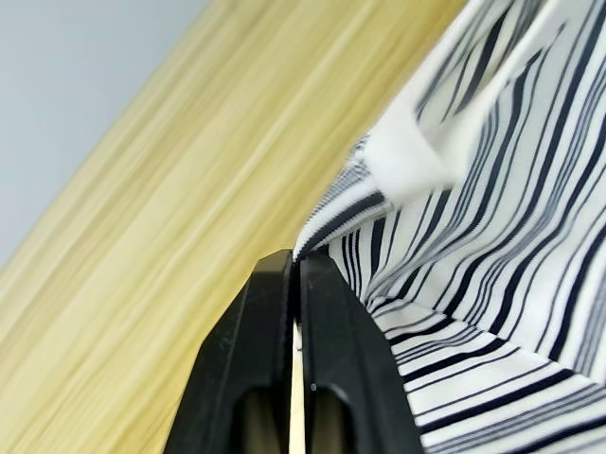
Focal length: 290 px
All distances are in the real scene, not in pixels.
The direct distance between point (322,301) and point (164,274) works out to 0.270 metres.
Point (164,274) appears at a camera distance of 0.289 metres.
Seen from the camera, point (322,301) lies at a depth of 0.063 metres.
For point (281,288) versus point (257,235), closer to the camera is point (281,288).
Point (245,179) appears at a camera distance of 0.288 metres.
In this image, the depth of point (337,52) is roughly 0.301 metres.
